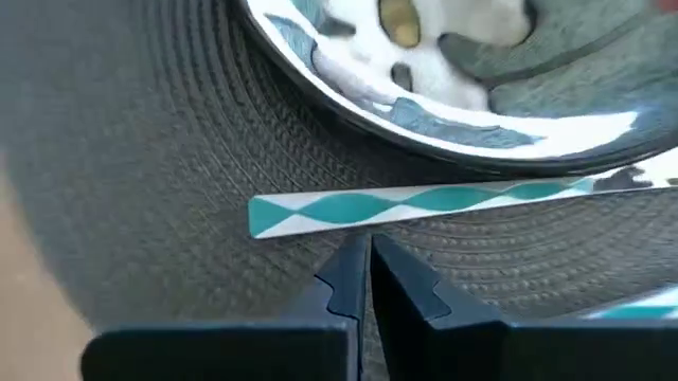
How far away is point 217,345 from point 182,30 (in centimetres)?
13.6

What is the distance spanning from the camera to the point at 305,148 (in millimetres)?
128

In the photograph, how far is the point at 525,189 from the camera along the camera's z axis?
0.413ft

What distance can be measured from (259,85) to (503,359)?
121mm

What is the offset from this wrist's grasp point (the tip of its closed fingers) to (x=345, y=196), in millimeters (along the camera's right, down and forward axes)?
(-8, -17, 15)

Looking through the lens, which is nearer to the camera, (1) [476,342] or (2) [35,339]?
(1) [476,342]

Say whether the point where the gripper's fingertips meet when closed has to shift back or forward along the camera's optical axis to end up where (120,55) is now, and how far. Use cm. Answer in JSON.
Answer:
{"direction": "forward", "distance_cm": 2.4}

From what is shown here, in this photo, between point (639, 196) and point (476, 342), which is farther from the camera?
point (639, 196)

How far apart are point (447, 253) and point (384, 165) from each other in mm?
39

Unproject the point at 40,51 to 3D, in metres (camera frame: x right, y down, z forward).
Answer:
(-0.117, -0.055, 0.133)

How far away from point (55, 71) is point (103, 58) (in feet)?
0.062

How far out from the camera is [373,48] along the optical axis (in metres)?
0.134

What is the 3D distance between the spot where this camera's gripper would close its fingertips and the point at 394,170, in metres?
0.033

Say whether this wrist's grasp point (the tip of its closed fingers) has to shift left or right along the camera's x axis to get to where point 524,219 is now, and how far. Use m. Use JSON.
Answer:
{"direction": "right", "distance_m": 0.058}

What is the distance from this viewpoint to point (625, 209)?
0.126m

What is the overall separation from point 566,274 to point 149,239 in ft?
0.497

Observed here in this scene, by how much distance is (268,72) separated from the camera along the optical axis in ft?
0.431

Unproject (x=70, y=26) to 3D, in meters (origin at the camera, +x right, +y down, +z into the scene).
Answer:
(-0.106, -0.065, 0.135)

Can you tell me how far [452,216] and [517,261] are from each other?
0.093 ft

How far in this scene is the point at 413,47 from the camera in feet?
0.442

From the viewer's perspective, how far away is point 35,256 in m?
0.125

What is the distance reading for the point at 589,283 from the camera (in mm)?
122

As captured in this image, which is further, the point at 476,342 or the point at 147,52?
the point at 147,52

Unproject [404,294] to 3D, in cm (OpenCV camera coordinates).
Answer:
(1.3, 2.1, 7.0)

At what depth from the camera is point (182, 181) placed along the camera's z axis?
0.128 m
